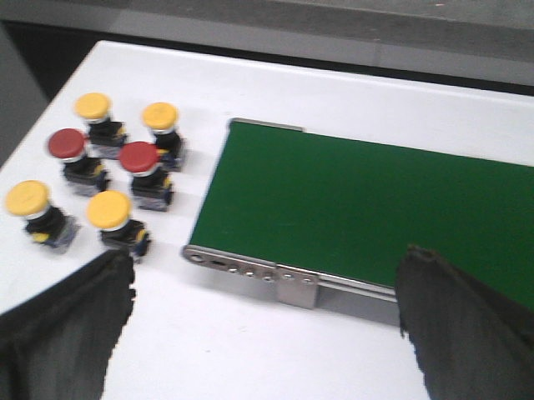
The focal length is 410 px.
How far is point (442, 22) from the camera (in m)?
0.49
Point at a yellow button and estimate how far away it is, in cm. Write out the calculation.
Pixel: (27, 199)
Endpoints: (6, 197), (47, 197)
Size in the image = 47 − 6 = 41 px
True size ≈ 3.6 cm
Distance from the camera = focal length × true size / size in the image = 410 × 3.6 / 41 = 36.0 cm
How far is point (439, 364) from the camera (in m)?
0.10
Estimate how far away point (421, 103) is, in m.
0.54
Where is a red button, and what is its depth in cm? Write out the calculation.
Pixel: (138, 156)
Endpoints: (118, 157), (158, 157)
Size in the image = 158 − 118 = 40 px
True size ≈ 3.7 cm
Distance from the camera = focal length × true size / size in the image = 410 × 3.7 / 40 = 37.9 cm
